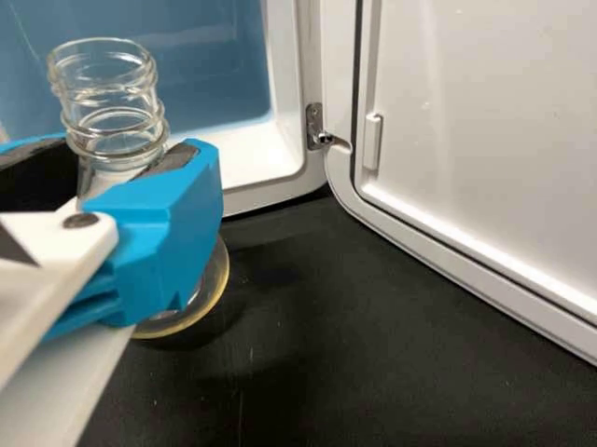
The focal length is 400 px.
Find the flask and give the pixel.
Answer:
(107, 88)

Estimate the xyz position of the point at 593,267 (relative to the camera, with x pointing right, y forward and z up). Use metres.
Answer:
(0.128, 0.176, -0.019)

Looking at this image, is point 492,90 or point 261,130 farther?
point 261,130

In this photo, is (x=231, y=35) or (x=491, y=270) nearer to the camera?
(x=491, y=270)

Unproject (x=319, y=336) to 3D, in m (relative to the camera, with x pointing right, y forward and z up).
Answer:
(0.014, 0.222, -0.062)

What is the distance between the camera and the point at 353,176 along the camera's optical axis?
26.3 cm

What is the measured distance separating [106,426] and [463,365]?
0.175 meters

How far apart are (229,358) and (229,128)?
20.2 centimetres

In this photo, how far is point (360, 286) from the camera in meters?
0.246

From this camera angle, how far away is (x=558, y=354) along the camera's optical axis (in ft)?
0.676

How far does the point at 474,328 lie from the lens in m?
0.221

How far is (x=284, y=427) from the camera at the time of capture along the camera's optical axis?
188mm

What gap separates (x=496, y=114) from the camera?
17.7 cm

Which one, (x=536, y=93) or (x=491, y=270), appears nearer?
(x=536, y=93)

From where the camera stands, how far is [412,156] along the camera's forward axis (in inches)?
8.78

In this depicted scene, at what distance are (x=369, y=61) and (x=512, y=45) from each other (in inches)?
2.77

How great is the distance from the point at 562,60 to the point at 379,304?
14.5cm

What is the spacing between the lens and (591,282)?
180 mm
